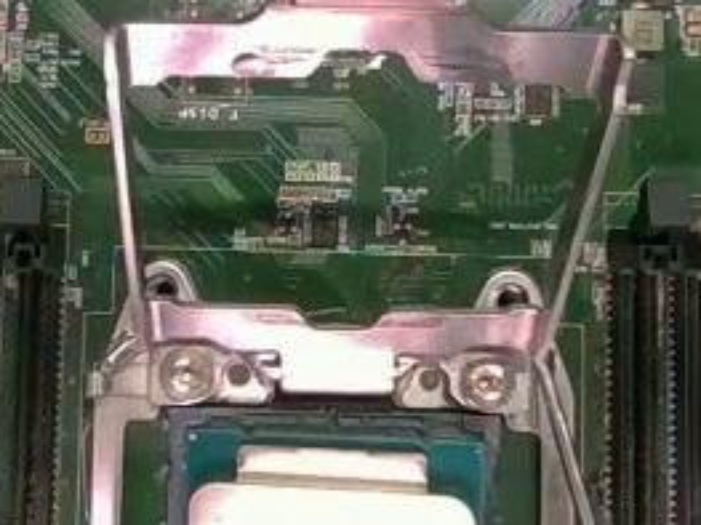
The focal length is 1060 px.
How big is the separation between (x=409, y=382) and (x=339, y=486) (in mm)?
19

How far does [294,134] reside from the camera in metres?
0.172

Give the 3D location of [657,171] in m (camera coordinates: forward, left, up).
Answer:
(0.176, -0.049, 0.015)

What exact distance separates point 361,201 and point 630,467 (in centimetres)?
5.9

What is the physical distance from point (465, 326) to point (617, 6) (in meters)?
0.059

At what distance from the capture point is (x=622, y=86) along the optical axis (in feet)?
0.564

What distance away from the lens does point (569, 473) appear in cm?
16.4

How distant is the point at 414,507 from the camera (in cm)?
15.8

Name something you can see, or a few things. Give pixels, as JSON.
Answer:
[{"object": "cpu cover", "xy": [203, 57]}]

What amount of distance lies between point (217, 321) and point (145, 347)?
12mm

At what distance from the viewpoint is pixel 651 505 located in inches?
6.83

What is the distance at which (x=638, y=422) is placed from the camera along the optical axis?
0.569ft

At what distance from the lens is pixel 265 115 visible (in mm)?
171

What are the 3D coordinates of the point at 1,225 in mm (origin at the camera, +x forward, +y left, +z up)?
(152, 51, 5)

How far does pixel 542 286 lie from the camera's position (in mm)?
175
